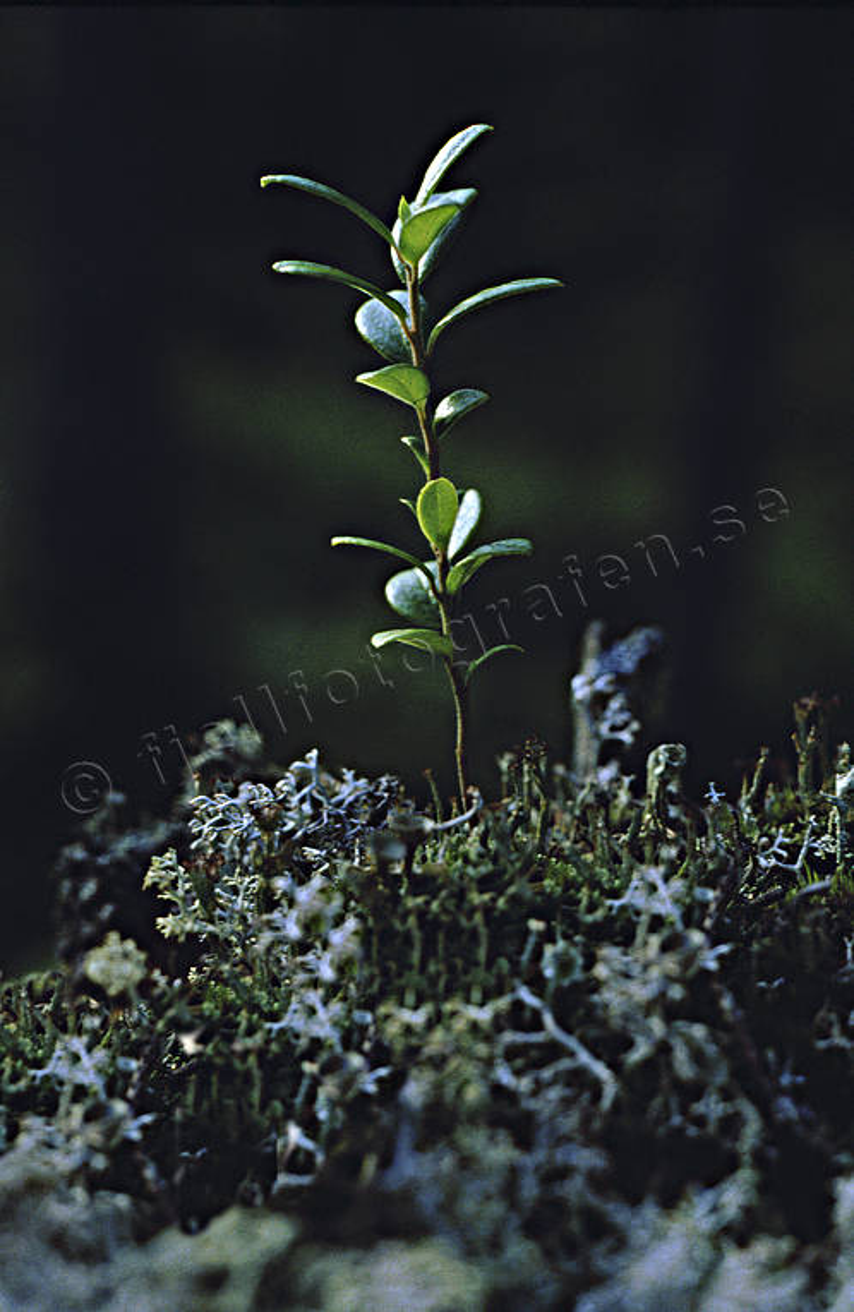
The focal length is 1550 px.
what is distance of the green leaf located at column 331, row 198 to the camera
Answer: around 232mm
How far is the plant stem located at column 443, row 559 from me, looking through this camera?
Answer: around 251mm
From the camera's point of view, is the pale underside of leaf located at column 448, row 158 or the spot at column 484, row 1093 farther away?
Answer: the pale underside of leaf located at column 448, row 158
Please report the distance between the lens and the leafy sprig located at column 410, row 386.
Answer: around 238mm
the depth at the spot at column 55, row 1089?
Answer: around 219mm
How much distance separates the camera from the spot at column 482, row 897?
Answer: around 218mm
